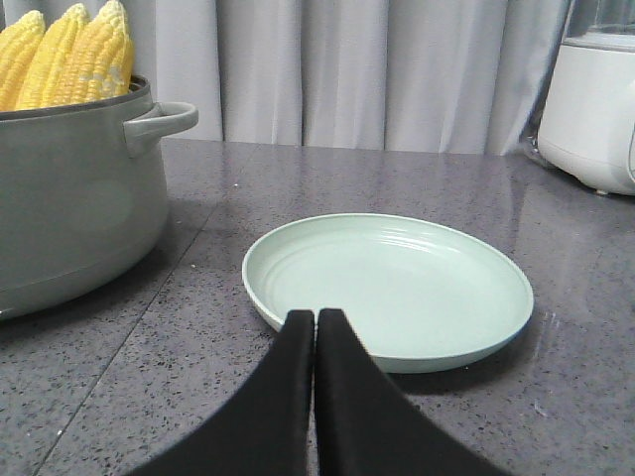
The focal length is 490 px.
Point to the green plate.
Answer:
(398, 289)

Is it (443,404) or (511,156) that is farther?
(511,156)

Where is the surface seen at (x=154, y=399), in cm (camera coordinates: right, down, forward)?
(-8.6, 9.4, 26.5)

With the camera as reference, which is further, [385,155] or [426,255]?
[385,155]

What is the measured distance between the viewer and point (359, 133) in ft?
2.510

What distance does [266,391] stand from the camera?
0.263ft

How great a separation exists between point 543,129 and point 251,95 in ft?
1.391

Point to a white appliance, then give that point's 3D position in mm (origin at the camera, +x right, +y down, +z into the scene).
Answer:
(596,104), at (321, -136, 566)

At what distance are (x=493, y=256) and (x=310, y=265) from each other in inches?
5.51

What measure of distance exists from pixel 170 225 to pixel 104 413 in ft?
0.789

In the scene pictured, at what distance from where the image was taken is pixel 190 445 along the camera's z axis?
6.4cm

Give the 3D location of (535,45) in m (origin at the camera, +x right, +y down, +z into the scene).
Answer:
(0.308, -0.251, 0.696)

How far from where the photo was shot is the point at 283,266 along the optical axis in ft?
1.246

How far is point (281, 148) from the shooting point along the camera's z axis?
0.757 metres

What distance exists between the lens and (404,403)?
0.256ft

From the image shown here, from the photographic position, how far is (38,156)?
278 millimetres

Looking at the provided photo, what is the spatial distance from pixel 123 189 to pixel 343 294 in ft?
0.551

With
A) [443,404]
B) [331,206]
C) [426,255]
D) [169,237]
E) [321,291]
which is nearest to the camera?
[443,404]

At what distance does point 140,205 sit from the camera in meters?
0.352
